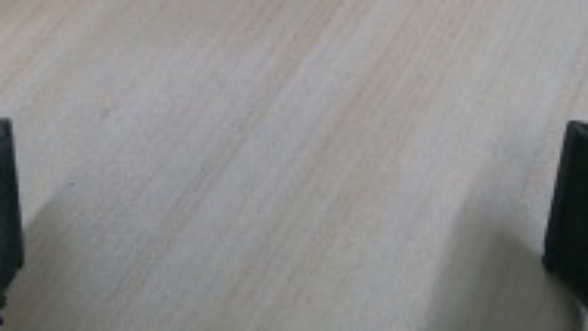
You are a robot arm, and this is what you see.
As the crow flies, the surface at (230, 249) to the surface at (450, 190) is 3.7 centimetres.
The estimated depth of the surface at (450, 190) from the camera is 11.2 centimetres.
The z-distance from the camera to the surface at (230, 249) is 10.4 centimetres.
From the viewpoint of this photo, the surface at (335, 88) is 11.7 centimetres away.
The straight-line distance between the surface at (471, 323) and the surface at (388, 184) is 2.4 centimetres.
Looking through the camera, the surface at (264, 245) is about 10.5 centimetres away.
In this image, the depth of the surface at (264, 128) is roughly 11.3 centimetres.
